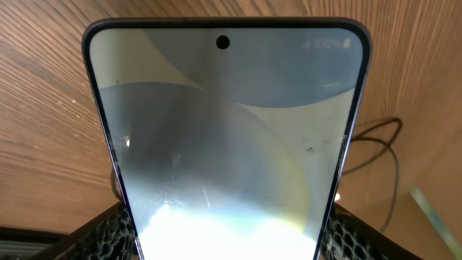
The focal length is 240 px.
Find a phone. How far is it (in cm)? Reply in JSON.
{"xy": [227, 93], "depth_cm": 6.7}
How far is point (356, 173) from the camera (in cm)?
52.3
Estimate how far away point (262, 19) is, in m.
0.058
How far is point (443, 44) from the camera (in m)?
0.250
